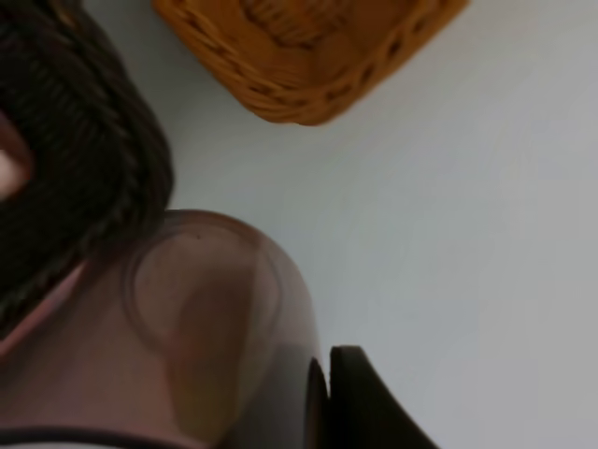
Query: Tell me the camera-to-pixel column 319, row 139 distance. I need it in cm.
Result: 26.7
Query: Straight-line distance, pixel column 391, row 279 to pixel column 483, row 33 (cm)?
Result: 12.2
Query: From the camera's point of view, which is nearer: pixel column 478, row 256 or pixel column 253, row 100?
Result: pixel column 253, row 100
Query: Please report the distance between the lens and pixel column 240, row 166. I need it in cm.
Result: 27.0
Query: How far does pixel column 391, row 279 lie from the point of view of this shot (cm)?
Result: 27.3
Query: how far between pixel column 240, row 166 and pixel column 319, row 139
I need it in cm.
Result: 3.9
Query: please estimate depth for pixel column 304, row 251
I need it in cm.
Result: 27.3
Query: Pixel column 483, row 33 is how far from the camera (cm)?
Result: 26.4
